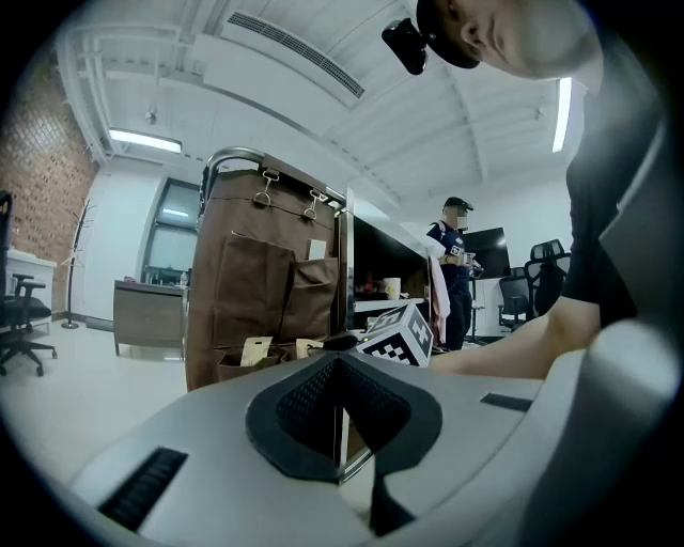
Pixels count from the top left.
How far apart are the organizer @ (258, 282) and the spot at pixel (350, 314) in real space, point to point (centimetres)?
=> ~21 centimetres
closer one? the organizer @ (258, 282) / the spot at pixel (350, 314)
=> The organizer @ (258, 282) is in front.
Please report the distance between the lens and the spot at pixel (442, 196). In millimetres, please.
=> 3052 millimetres.
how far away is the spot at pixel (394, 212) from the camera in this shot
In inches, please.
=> 150 inches from the camera.
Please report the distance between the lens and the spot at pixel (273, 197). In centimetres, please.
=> Estimated at 28 centimetres.
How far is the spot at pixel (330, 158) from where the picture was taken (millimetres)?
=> I'd estimate 2267 millimetres.
